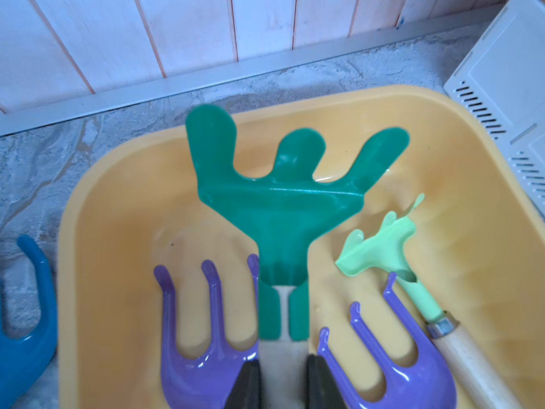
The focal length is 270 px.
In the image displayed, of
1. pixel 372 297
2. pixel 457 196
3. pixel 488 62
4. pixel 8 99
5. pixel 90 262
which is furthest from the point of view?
pixel 8 99

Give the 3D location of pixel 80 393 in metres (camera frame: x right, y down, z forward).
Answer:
(-0.081, 0.075, 0.114)

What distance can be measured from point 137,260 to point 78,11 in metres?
0.18

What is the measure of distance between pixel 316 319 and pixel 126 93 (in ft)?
0.84

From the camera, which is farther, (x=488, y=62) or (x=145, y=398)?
(x=488, y=62)

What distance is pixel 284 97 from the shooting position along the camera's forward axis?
0.831 feet

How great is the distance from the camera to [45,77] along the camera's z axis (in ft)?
0.80

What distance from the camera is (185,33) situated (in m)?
0.26

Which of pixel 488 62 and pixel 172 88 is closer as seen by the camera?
pixel 488 62

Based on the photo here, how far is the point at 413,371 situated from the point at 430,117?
0.15 m

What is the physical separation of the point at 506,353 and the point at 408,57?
261mm

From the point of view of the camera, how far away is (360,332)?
0.18m

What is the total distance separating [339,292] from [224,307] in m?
0.08

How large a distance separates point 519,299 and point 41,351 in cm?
29.1

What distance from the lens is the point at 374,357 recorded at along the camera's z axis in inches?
6.81

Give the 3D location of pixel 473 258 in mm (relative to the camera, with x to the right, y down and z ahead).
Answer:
(129, 33, 166)

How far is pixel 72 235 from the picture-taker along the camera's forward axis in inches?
5.20

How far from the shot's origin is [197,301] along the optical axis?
180 millimetres

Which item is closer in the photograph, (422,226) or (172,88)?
(422,226)

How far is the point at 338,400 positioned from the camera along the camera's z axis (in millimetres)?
58

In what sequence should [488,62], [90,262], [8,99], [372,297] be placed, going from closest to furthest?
[90,262]
[372,297]
[488,62]
[8,99]

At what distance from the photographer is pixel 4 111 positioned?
255 mm

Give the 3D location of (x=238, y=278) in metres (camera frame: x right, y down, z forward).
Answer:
(-0.023, 0.048, 0.186)
